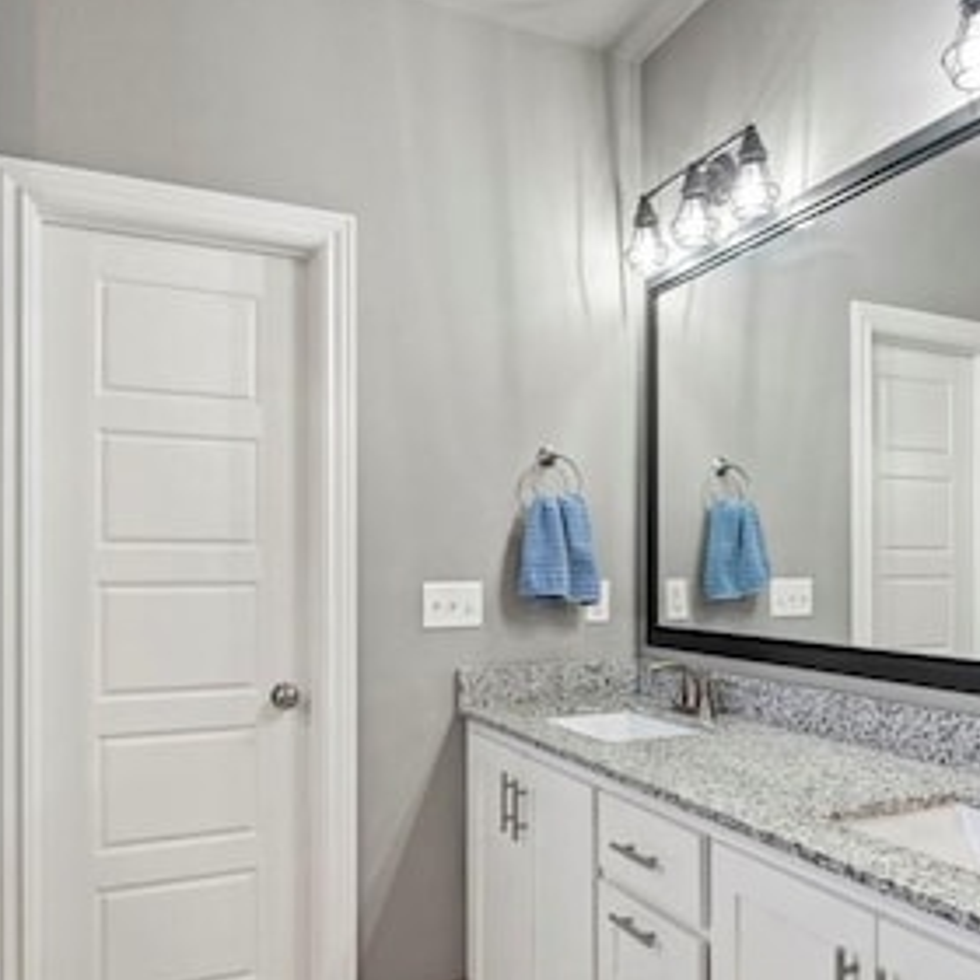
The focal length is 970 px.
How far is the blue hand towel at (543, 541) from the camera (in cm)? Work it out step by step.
Edge pixels: (549, 494), (543, 599)
Actual size ≈ 27.1 cm
Size in the image = √((549 − 543)² + (599 − 494)²) = 105 px
Distance from the camera = focal length × actual size / size in the image = 970 × 27.1 / 105 = 250.4 cm
